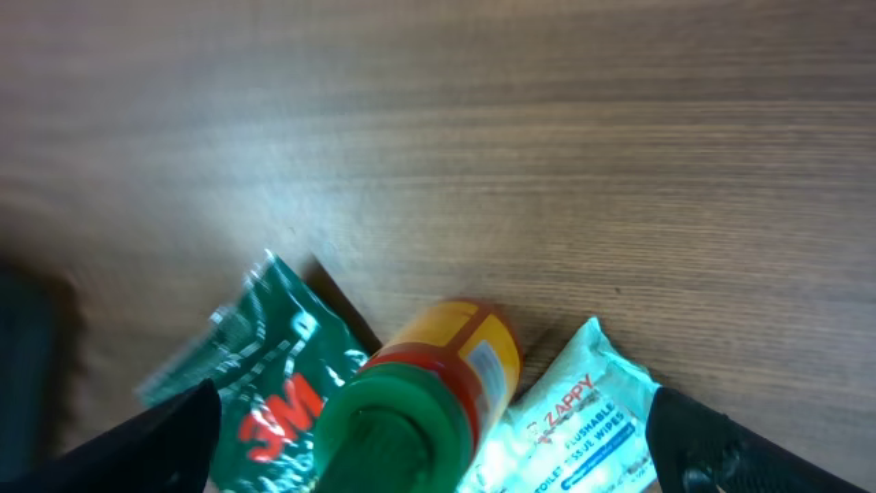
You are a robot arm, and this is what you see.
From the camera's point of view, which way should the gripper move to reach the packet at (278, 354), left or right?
left
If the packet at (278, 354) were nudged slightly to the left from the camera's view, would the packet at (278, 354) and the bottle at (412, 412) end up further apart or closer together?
further apart
